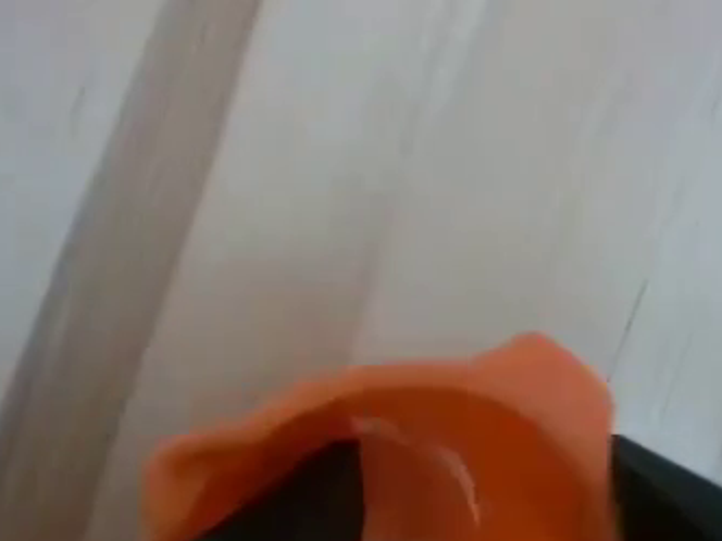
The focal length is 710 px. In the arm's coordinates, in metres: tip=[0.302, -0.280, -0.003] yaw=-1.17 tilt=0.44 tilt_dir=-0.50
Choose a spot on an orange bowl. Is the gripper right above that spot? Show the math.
Orange bowl: pixel (575, 459)
Spot straight below the gripper: (470, 468)
Offset right in the image ≈ 0.005 m
Offset up in the image ≈ 0.006 m
Image right, in the arm's axes = (cos(yaw), sin(yaw)) = (cos(-1.17), sin(-1.17)) = (0.390, -0.921)
Image up, in the arm's axes = (-sin(yaw), cos(yaw)) = (0.921, 0.390)
Move = offset right × image right + offset up × image up = 0.005 × (0.390, -0.921) + 0.006 × (0.921, 0.390) = (0.007, -0.002) m
New position = tip + move = (0.302, -0.280) + (0.007, -0.002) = (0.309, -0.282) m
Distance to move = √(0.007² + (-0.002)²) = 0.007 m
Lined up (within 0.02 m)? 0.007 < 0.02, so yes
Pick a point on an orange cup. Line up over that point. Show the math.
Orange cup: pixel (462, 437)
Spot straight below the gripper: (470, 468)
Offset right in the image ≈ -0.007 m
Offset up in the image ≈ 0.007 m
Image right, in the arm's axes = (cos(yaw), sin(yaw)) = (cos(-1.17), sin(-1.17)) = (0.390, -0.921)
Image up, in the arm's axes = (-sin(yaw), cos(yaw)) = (0.921, 0.390)
Move = offset right × image right + offset up × image up = -0.007 × (0.390, -0.921) + 0.007 × (0.921, 0.390) = (0.004, 0.009) m
New position = tip + move = (0.302, -0.280) + (0.004, 0.009) = (0.306, -0.271) m
Distance to move = √(0.004² + 0.009²) = 0.010 m
Lined up already (within 0.02 m)? 0.010 < 0.02, so yes
